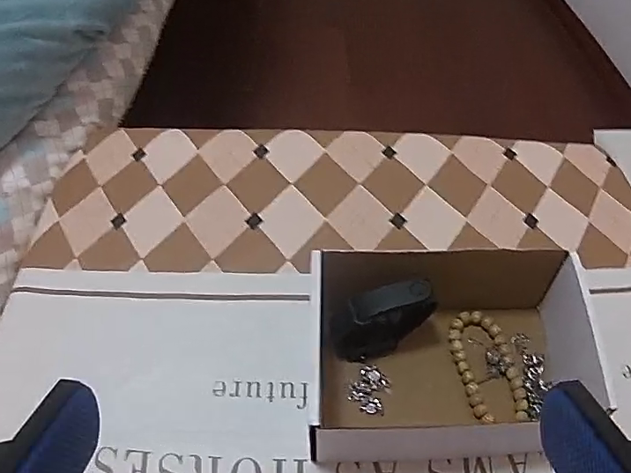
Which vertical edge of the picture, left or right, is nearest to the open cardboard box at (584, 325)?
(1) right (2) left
1

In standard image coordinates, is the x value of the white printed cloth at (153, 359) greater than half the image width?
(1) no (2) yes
1

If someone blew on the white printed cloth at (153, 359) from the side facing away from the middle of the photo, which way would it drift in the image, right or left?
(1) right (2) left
1

